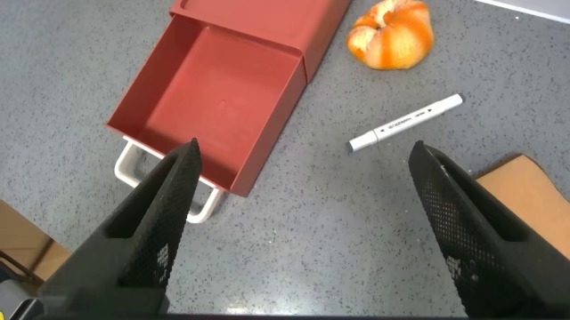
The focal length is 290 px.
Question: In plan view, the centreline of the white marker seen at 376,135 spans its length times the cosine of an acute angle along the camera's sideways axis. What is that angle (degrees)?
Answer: Around 22°.

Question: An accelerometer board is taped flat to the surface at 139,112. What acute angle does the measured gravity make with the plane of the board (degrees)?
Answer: Around 1°.

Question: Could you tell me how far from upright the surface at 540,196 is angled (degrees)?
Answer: Around 90°.

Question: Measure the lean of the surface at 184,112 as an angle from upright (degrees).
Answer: Around 87°.

